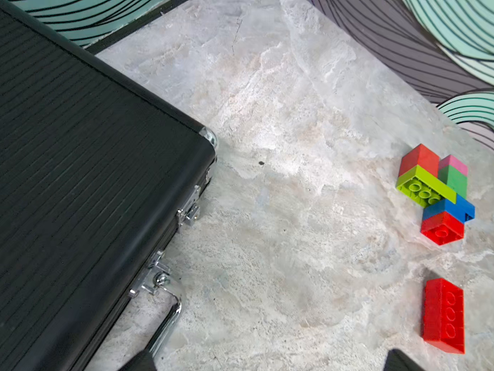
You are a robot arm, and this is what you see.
After going 6 centimetres forward, am I still short of the long red brick?
(1) No (2) Yes
2
What planar nudge makes the fingers point straight at the black case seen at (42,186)?
(1) left: 12.6 centimetres; down: 4.3 centimetres (2) right: 12.6 centimetres; down: 4.3 centimetres (3) left: 12.6 centimetres; up: 4.3 centimetres (4) right: 12.6 centimetres; up: 4.3 centimetres
3
Is the gripper to the left of the long red brick in the image?
(1) Yes (2) No
1
How far does the joined bricks sit to either side of the jaws?
(1) right: 21.3 centimetres (2) left: 21.3 centimetres
1
